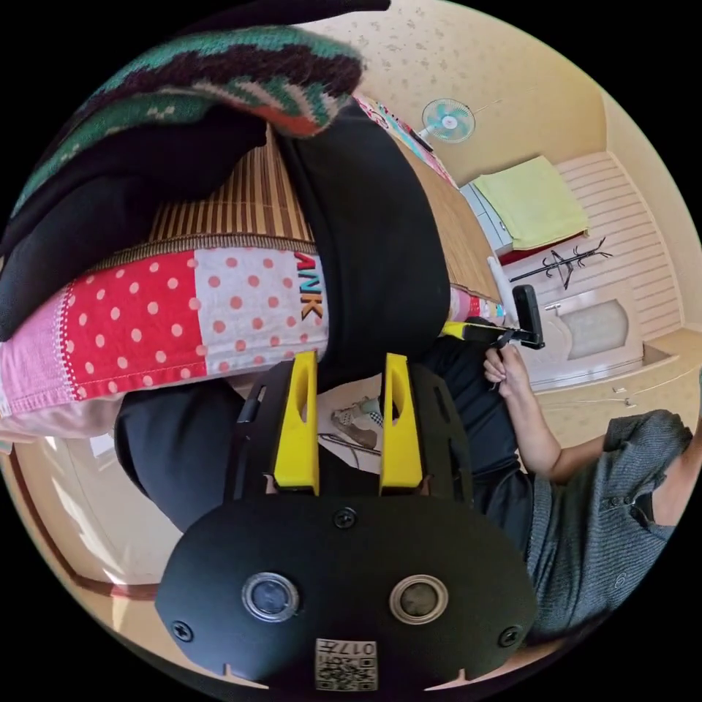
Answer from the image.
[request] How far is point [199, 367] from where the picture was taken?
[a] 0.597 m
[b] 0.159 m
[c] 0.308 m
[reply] [b] 0.159 m
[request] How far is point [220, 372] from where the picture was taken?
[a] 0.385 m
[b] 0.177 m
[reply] [b] 0.177 m
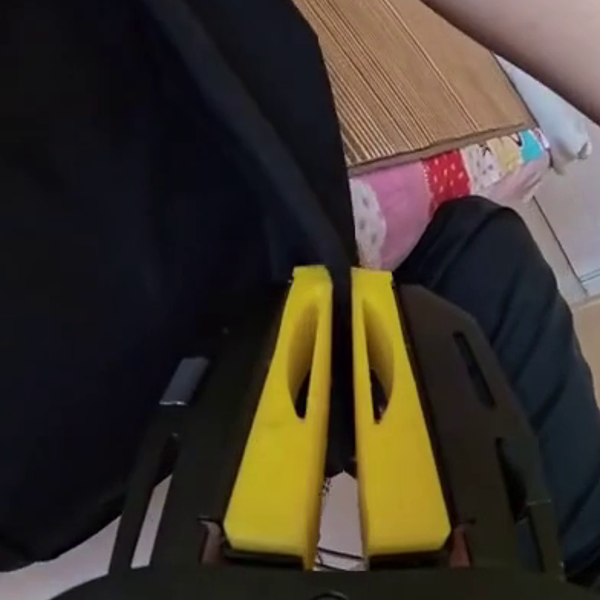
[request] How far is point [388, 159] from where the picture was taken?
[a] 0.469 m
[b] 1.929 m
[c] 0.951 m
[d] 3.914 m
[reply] [a] 0.469 m
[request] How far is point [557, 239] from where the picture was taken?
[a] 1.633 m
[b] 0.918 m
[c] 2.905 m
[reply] [c] 2.905 m
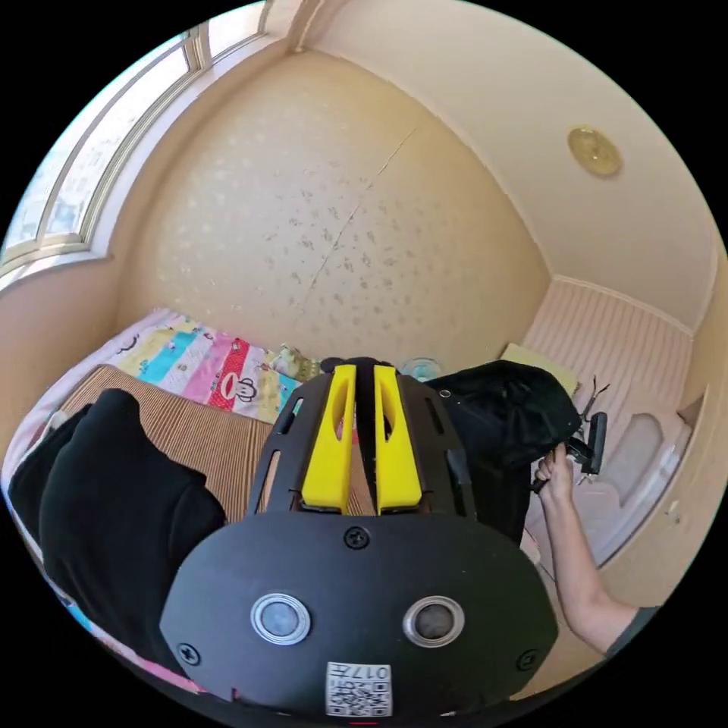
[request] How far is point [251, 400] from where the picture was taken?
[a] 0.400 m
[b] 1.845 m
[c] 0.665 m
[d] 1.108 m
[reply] [d] 1.108 m
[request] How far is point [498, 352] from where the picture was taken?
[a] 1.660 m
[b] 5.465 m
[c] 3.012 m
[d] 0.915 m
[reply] [c] 3.012 m
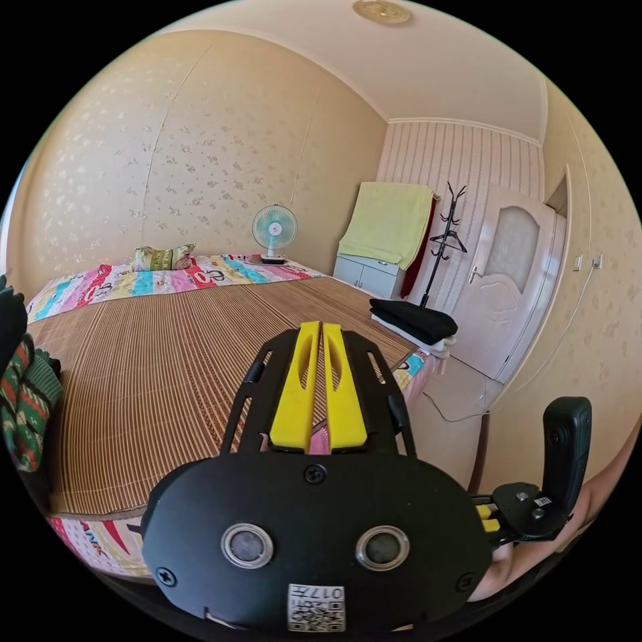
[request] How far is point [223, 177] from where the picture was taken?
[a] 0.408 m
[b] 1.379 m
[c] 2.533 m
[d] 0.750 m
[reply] [b] 1.379 m
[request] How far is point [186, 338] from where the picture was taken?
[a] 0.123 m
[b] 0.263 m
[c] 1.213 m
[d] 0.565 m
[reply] [d] 0.565 m
